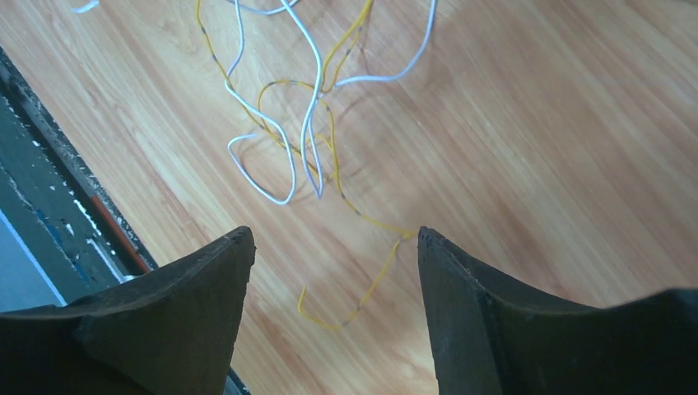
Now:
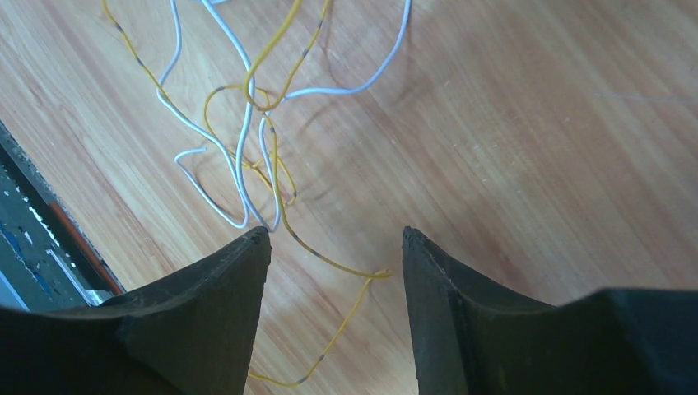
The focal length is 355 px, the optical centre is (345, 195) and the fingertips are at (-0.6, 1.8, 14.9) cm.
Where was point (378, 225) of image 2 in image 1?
[405, 196]
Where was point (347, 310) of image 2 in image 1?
[376, 274]
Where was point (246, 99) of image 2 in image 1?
[292, 93]
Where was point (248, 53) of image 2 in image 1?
[296, 56]
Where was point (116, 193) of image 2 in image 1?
[163, 182]
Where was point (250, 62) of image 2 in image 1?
[298, 61]
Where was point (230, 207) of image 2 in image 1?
[272, 187]
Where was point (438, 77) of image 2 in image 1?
[456, 70]
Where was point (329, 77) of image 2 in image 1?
[366, 72]
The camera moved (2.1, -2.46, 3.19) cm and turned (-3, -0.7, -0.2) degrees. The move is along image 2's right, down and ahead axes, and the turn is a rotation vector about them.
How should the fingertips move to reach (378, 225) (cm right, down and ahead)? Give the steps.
Match in image 1: (405, 196)
Lens distortion: small
Corrected for the turn = (405, 196) rotated by (3, 0.7, 0.2) degrees = (410, 178)
Disparity in y = 178 - 225 = -47 px
Pixels from centre = 178 - 195 = -17 px
Depth = (focal length · move down - pixels from centre · move ahead) / disparity = (355 · (-2.46) - (-17) · 3.19) / (-47) = (-873.3 - (-54.23)) / (-47) = -819.07 / (-47) = 17.4 cm
Right of the camera = (x - centre x) · depth / focal length = (378 - 345) · 17.4 / 355 = 1.6 cm
Down from the camera = (y - centre y) · depth / focal length = (225 - 195) · 17.4 / 355 = 1.5 cm
Offset = (right, down, depth) - fingertips = (1.6, 1.5, 17.4) - (-0.6, 1.8, 14.9) = (2.2, -0.3, 2.5) cm
If I closed now, would that point be between the fingertips? no
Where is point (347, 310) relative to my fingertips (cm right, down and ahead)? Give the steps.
Match in image 1: (376, 274)
Lens distortion: small
Corrected for the turn = (376, 274) rotated by (3, 0.7, 0.2) degrees = (380, 255)
Disparity in y = 255 - 310 = -55 px
Pixels from centre = 255 - 195 = 60 px
Depth = (focal length · move down - pixels from centre · move ahead) / disparity = (355 · (-2.46) - 60 · 3.19) / (-55) = (-873.3 - 191.4) / (-55) = -1064.7 / (-55) = 19.4 cm
Right of the camera = (x - centre x) · depth / focal length = (347 - 345) · 19.4 / 355 = 0.1 cm
Down from the camera = (y - centre y) · depth / focal length = (310 - 195) · 19.4 / 355 = 6.3 cm
Offset = (right, down, depth) - fingertips = (0.1, 6.3, 19.4) - (-0.6, 1.8, 14.9) = (0.7, 4.5, 4.5) cm
If I closed now, would that point be between the fingertips? no
